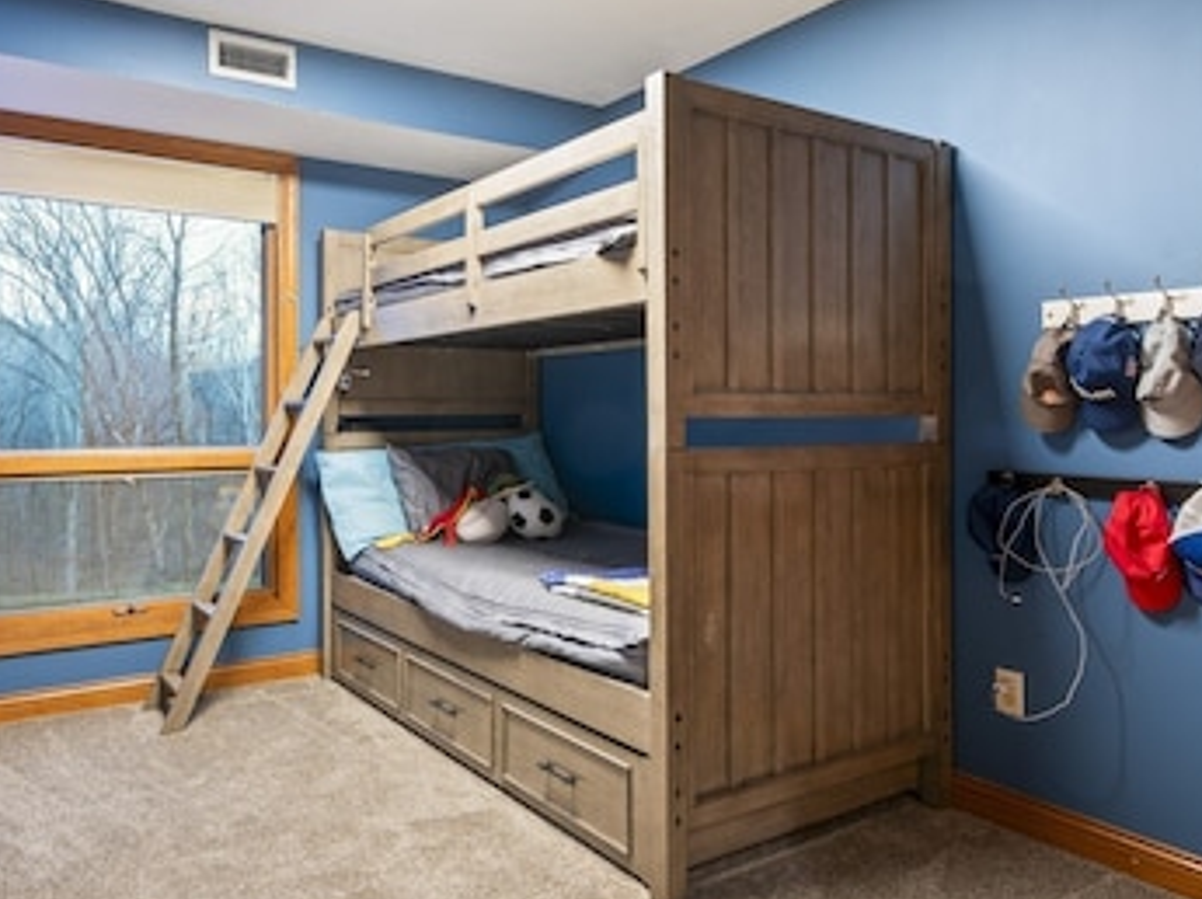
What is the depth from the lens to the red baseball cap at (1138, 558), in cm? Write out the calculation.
Edges: (1128, 487), (1156, 618)
Physical size across the view ≈ 31.8 cm
Apparent size = √((1156 − 1128)² + (618 − 487)²) = 134 px
Focal length ≈ 920 px
Distance from the camera = focal length × physical size ÷ apparent size = 920 × 31.8 ÷ 134 = 218.3 cm
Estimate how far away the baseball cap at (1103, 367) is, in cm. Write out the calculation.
Edges: (1110, 315), (1102, 434)
Physical size across the view ≈ 29.0 cm
Apparent size = √((1110 − 1102)² + (434 − 315)²) = 119 px
Distance from the camera = focal length × physical size ÷ apparent size = 920 × 29.0 ÷ 119 = 224.2 cm
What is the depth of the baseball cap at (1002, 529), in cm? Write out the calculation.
Edges: (1003, 470), (1000, 585)
Physical size across the view ≈ 31.3 cm
Apparent size = √((1003 − 1000)² + (585 − 470)²) = 115 px
Distance from the camera = focal length × physical size ÷ apparent size = 920 × 31.3 ÷ 115 = 250.4 cm
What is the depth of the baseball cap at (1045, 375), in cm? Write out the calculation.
Edges: (1042, 330), (1052, 438)
Physical size across the view ≈ 28.1 cm
Apparent size = √((1052 − 1042)² + (438 − 330)²) = 108 px
Distance from the camera = focal length × physical size ÷ apparent size = 920 × 28.1 ÷ 108 = 239.4 cm
